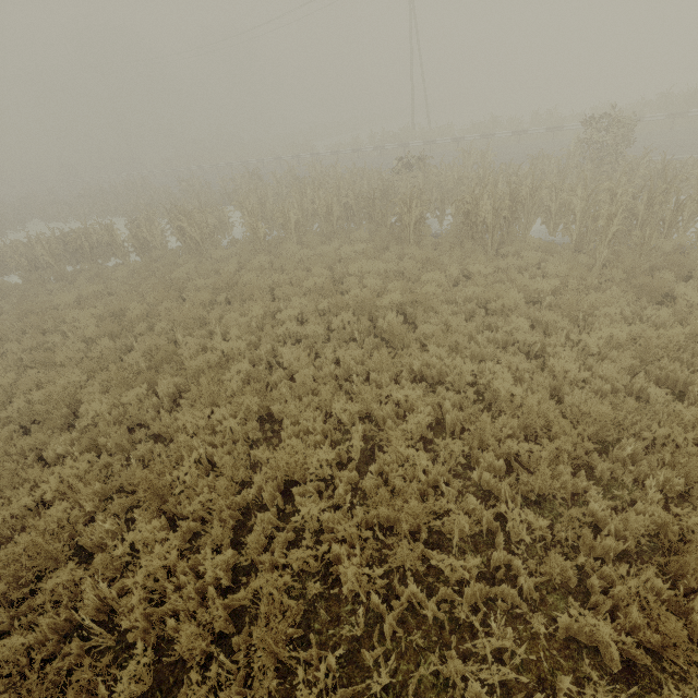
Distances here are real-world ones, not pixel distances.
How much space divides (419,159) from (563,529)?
52.1 feet

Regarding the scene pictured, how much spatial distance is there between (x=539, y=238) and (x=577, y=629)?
9.92 metres

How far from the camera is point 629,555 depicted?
3889mm

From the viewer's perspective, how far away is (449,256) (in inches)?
400

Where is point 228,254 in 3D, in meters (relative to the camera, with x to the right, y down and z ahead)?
(-4.83, -3.78, 13.99)

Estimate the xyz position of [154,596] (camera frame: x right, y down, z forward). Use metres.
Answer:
(-2.27, 2.88, 4.07)

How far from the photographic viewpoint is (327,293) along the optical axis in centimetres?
959

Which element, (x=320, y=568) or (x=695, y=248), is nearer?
(x=320, y=568)

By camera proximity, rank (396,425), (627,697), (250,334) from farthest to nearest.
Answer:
(250,334) → (396,425) → (627,697)

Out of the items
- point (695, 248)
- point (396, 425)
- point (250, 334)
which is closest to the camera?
point (396, 425)

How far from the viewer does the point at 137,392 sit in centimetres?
730

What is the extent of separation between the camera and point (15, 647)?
3.71 meters

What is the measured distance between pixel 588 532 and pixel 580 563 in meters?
0.39

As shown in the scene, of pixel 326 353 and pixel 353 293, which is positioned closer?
pixel 326 353

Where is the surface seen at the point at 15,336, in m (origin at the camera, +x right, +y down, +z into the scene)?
(-9.70, -0.37, 10.16)

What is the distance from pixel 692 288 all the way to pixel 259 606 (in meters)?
9.70

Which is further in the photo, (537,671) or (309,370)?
(309,370)

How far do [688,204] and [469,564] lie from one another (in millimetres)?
10379

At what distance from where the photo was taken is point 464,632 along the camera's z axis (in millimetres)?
3568
